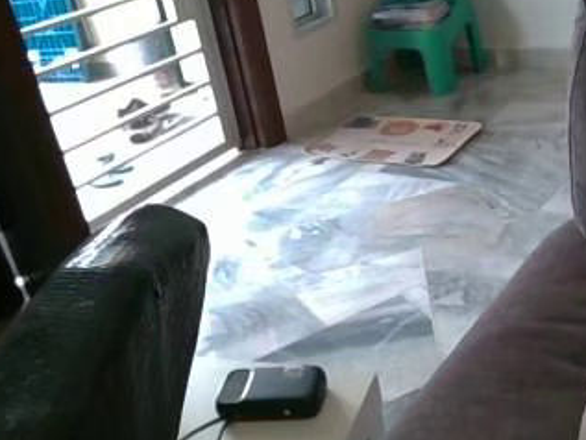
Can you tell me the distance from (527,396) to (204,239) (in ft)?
1.495

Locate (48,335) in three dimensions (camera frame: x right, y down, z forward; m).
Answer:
(-0.021, 0.010, 0.070)

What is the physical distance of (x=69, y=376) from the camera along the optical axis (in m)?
0.065

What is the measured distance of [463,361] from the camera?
1.864 ft

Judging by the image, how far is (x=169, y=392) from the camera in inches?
3.40

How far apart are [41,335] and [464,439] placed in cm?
45.3

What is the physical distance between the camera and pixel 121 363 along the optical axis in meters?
0.069

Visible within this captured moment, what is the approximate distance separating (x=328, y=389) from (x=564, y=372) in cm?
44.6

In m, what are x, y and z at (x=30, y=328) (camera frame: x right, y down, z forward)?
(-0.024, 0.010, 0.071)

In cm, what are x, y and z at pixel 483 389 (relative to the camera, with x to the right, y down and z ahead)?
(13.5, 12.0, 52.4)

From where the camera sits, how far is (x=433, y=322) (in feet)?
5.105

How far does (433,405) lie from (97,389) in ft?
1.621

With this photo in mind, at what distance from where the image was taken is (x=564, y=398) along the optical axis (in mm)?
500

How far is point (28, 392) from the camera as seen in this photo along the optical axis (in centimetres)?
6.4

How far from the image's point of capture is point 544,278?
2.124 ft

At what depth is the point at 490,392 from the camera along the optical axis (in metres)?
0.520
